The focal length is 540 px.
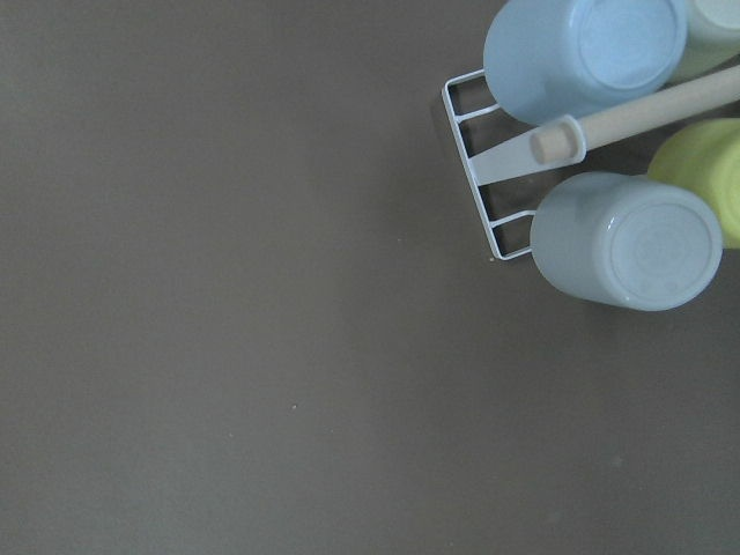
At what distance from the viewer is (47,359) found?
0.38 metres

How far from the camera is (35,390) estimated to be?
0.39 m

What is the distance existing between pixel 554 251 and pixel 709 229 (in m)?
0.07

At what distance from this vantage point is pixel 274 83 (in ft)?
1.22

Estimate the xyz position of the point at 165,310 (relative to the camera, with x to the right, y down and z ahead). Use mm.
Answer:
(-146, 21, 385)

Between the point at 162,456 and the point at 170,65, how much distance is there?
279mm

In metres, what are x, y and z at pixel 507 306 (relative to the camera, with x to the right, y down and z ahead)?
(0.101, 0.019, 0.397)

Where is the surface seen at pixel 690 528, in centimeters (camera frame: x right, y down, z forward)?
(25.3, 19.6, 42.2)

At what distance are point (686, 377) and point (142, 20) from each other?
1.543 feet

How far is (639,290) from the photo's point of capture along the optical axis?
9.39 inches

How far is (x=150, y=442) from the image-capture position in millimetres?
394

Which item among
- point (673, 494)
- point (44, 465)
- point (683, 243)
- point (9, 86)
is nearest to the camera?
point (683, 243)

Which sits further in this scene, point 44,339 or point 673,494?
point 673,494

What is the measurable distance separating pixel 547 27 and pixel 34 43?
0.33m

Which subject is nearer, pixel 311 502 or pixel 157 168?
pixel 157 168

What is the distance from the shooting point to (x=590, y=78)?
0.751 ft

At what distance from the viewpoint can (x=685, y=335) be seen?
40.6 centimetres

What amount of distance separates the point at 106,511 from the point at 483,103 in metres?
0.41

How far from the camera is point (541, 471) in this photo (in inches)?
16.19

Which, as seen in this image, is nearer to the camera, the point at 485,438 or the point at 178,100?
the point at 178,100

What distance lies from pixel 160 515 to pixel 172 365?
11.4 cm

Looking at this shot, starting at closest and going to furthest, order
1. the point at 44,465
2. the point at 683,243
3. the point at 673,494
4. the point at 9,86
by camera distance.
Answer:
the point at 683,243 → the point at 9,86 → the point at 44,465 → the point at 673,494

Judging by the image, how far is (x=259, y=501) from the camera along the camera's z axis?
0.40 meters
